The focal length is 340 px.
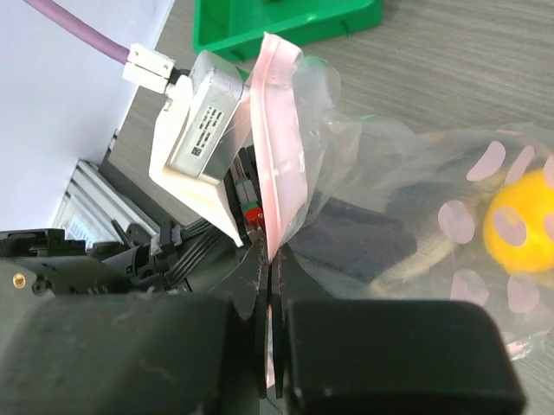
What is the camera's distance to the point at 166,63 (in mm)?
146

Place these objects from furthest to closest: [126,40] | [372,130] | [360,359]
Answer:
1. [126,40]
2. [372,130]
3. [360,359]

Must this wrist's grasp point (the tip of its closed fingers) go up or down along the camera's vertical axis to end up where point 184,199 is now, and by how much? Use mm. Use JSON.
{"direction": "up", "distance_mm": 21}

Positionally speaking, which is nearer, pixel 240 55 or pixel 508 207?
pixel 508 207

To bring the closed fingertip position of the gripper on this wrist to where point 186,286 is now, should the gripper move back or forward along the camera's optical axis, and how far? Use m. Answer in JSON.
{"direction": "forward", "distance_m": 0.027}

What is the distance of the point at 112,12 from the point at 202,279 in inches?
22.76

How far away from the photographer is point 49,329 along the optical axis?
33 mm

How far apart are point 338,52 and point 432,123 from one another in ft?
0.474

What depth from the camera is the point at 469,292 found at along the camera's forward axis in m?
0.300

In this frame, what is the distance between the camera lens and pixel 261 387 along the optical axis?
0.077 m

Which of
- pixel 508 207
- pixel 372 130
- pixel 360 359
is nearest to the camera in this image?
pixel 360 359

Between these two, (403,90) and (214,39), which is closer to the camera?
(403,90)

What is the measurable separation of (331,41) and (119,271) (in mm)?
364

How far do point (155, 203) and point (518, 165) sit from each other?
1.583 feet

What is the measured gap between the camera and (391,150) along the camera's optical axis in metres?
0.349

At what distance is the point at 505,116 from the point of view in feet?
1.038

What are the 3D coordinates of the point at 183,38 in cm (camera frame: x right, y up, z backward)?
(-15.2, 27.1, -54.0)

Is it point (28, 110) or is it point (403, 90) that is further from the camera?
point (28, 110)

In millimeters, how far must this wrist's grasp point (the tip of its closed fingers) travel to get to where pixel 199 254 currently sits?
47

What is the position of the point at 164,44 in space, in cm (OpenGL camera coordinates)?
(-19.1, 27.3, -56.3)

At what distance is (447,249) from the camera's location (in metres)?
0.311

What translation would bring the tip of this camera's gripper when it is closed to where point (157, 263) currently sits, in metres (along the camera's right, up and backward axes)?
(-0.061, -0.012, -0.029)

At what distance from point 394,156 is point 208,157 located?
265 mm

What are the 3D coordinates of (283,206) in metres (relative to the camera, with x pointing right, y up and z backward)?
(0.002, 0.000, -0.120)

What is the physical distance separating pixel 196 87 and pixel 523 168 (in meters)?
0.303

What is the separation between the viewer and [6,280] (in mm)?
133

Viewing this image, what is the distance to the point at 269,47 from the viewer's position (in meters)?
0.127
